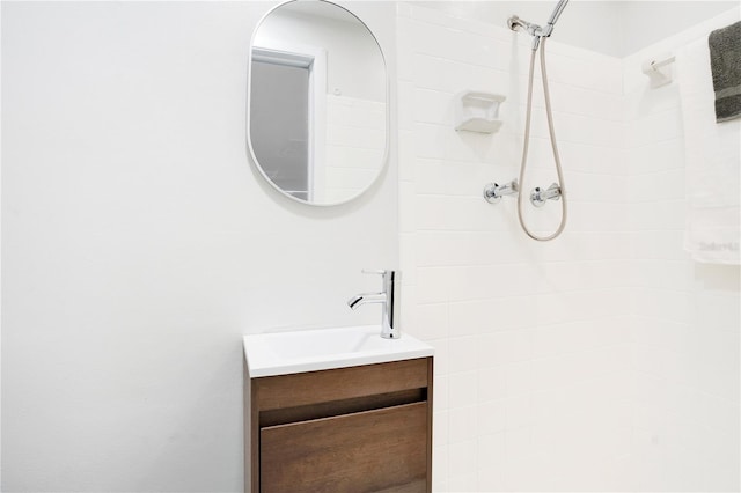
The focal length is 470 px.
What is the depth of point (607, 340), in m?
1.564
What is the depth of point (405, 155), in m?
1.284
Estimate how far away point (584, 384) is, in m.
1.529
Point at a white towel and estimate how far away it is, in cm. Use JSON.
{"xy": [710, 163], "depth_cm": 127.6}
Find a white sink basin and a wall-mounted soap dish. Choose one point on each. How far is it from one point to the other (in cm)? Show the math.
White sink basin: pixel (325, 351), depth ≈ 112.9 cm
Wall-mounted soap dish: pixel (479, 111), depth ≈ 129.8 cm
Gap across the image ≈ 74.4 cm
Depth gap = 129.8 − 112.9 = 16.9 cm
Distance = √(gap across the image² + depth gap²) = √(74.4² + 16.9²) = 76.3 cm
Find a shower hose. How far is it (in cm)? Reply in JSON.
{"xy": [552, 146], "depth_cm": 137.9}
